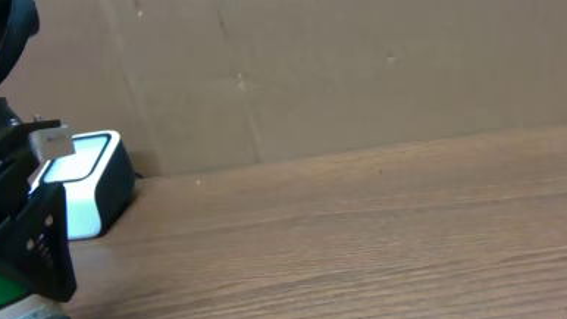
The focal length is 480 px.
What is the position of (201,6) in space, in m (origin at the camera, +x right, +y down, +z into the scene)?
(-0.096, -0.184, 0.590)

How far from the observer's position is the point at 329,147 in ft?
2.11

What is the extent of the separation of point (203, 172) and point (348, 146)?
0.21 metres

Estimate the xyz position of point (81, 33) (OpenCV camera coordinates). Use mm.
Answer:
(-254, -160, 632)

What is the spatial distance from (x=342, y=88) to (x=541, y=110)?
0.25 m

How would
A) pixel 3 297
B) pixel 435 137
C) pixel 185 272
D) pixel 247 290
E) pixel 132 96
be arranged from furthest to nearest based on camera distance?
1. pixel 132 96
2. pixel 435 137
3. pixel 185 272
4. pixel 247 290
5. pixel 3 297

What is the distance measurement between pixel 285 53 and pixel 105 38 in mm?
232

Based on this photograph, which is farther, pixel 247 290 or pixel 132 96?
pixel 132 96

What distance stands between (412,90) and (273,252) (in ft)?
0.91

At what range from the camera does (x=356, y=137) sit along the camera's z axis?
63.1 centimetres

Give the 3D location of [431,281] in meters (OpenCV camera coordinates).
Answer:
(0.118, 0.097, 0.367)

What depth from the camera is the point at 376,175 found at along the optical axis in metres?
0.55

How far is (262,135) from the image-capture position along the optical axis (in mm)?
653

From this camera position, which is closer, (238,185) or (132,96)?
(238,185)

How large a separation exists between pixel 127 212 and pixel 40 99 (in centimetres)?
21.4

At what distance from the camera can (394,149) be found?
60.8cm

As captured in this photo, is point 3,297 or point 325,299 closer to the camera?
point 3,297

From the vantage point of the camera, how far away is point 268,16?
582mm

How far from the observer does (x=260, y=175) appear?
0.62 metres

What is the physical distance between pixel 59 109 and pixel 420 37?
1.628 ft

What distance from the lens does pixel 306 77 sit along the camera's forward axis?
60.7cm

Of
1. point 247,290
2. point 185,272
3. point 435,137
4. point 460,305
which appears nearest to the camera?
point 460,305

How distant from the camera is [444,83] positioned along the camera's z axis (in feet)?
1.90
